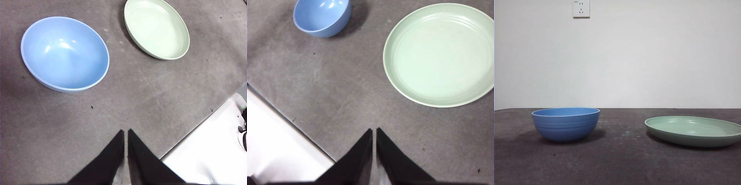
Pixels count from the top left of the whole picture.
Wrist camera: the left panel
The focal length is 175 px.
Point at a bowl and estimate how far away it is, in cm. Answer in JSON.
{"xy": [64, 53], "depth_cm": 33.1}
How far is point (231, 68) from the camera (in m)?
0.579
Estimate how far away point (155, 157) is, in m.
0.084
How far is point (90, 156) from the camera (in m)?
0.295
